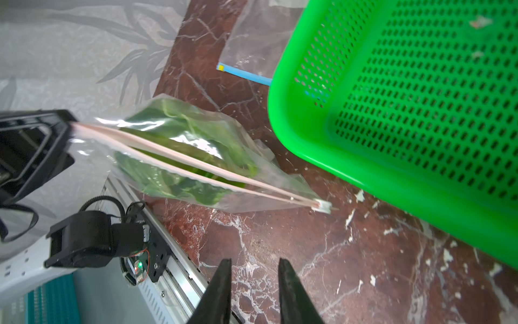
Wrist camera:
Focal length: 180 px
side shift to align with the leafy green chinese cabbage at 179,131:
left by 66 mm
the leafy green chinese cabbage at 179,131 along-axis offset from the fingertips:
93 mm
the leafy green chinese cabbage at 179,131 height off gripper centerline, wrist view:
up by 39 mm
